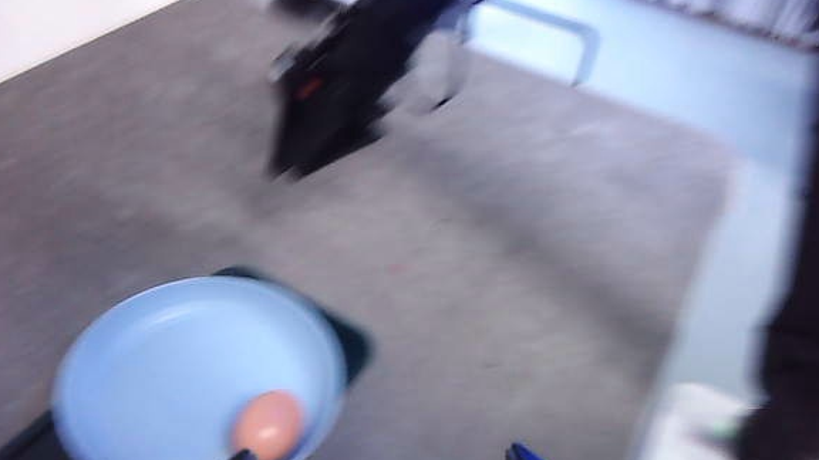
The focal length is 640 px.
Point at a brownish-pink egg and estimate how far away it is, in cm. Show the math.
Location: (269, 423)
Opposite edges: (244, 410), (297, 442)
Span in pixels = √((297 − 244)² + (442 − 410)²) = 62 px
Real span ≈ 4.6 cm
Depth = focal length × real span ÷ span in pixels = 640 × 4.6 ÷ 62 = 47.5 cm
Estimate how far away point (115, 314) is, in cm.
52.3
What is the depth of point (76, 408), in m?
0.466
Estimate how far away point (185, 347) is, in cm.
53.4
